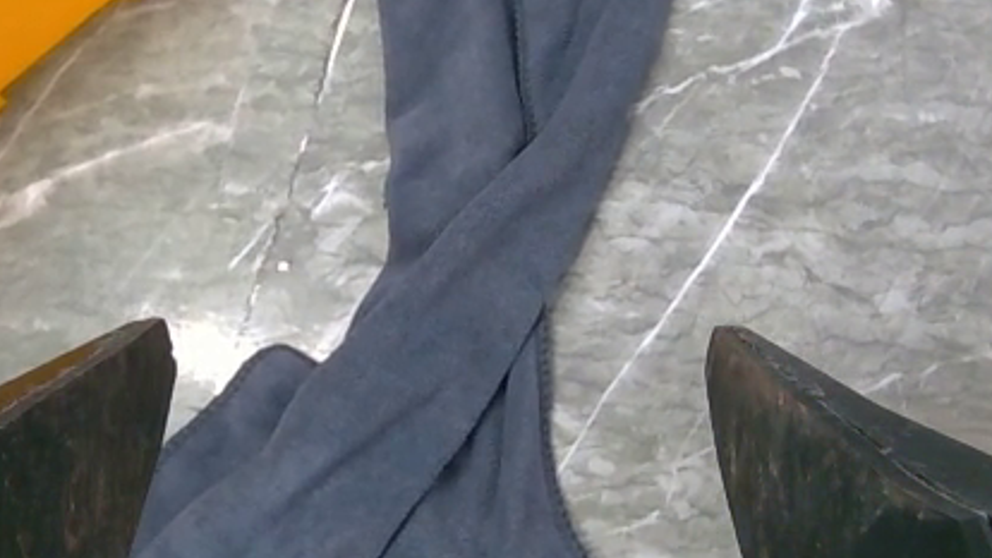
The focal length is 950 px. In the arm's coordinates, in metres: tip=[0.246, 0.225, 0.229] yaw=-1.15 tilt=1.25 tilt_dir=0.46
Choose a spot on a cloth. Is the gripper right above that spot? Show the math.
Cloth: pixel (485, 176)
Spot straight below the gripper: (522, 488)
Offset right in the picture ≈ -0.011 m
Offset up in the picture ≈ 0.118 m
Picture right, in the arm's axes = (cos(yaw), sin(yaw)) = (cos(-1.15), sin(-1.15)) = (0.408, -0.913)
Picture up, in the arm's axes = (-sin(yaw), cos(yaw)) = (0.913, 0.408)
Move = offset right · picture right + offset up · picture up = -0.011 · (0.408, -0.913) + 0.118 · (0.913, 0.408) = (0.103, 0.058) m
Target = tip + move = (0.246, 0.225) + (0.103, 0.058) = (0.349, 0.283) m
Length of the move = √(0.103² + 0.058²) = 0.118 m
Lined up (within 0.02 m)? 0.118 ≥ 0.02, so no
